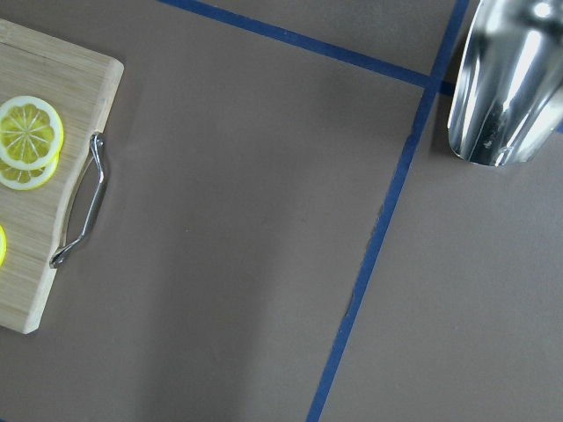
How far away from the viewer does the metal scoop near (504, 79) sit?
30.3 cm.
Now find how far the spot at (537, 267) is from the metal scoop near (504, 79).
15.2 cm.
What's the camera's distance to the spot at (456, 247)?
33.2 cm.
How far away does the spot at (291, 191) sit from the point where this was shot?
33.8 cm.
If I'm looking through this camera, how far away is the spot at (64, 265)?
34.9 cm.
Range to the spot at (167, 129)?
34.2 cm.
